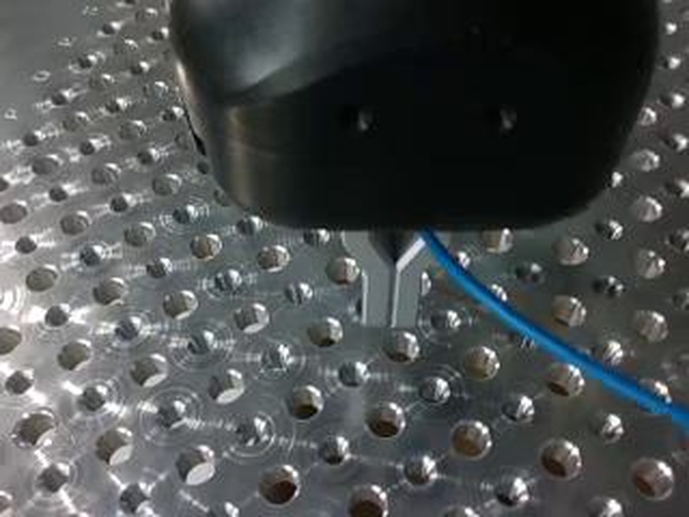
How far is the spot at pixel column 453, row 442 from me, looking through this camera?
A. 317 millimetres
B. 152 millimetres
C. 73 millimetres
B.

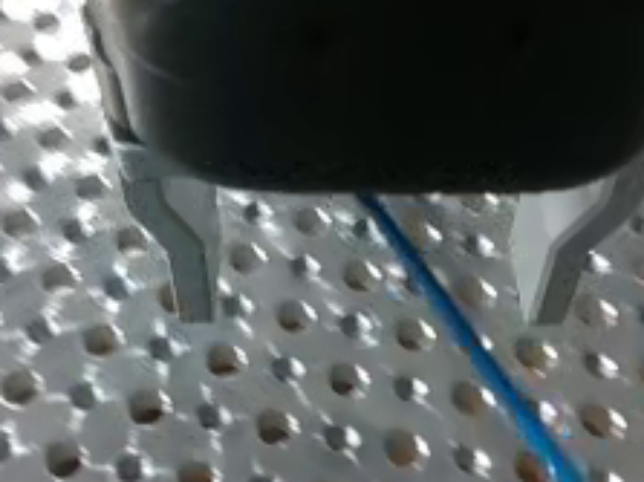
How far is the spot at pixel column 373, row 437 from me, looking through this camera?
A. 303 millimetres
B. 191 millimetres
B.

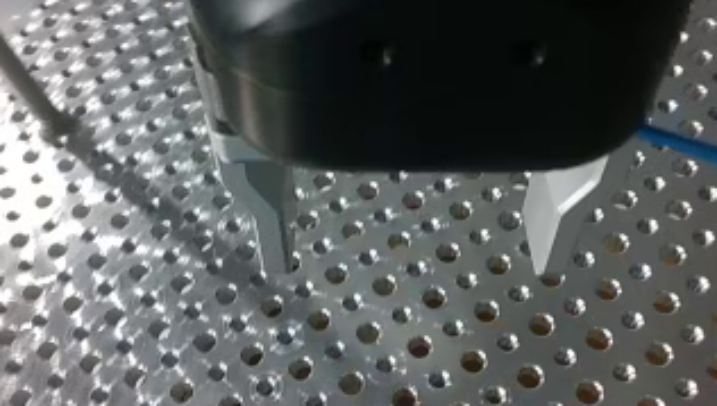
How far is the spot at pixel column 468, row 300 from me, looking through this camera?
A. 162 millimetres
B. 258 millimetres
B.

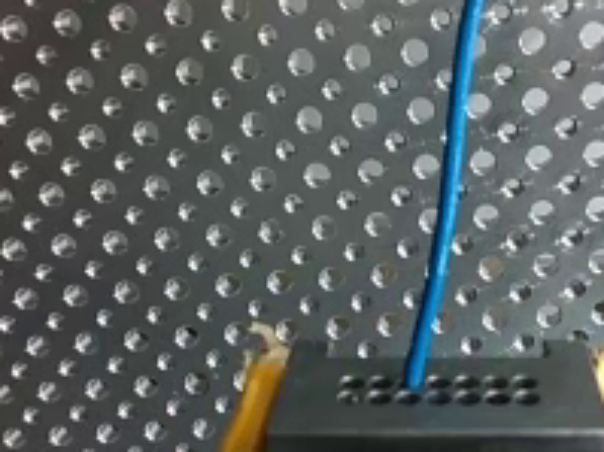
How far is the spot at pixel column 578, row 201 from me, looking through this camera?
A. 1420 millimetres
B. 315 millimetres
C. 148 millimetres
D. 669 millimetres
B.

